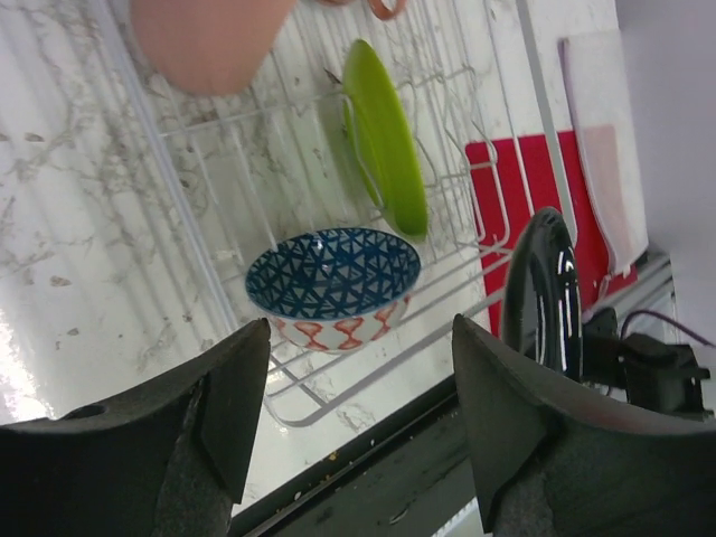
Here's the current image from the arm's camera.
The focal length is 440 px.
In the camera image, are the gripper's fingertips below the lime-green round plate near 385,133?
yes
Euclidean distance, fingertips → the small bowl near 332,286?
19.8 centimeters
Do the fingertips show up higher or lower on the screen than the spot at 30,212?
lower
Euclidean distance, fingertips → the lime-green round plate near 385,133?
15.0 centimeters
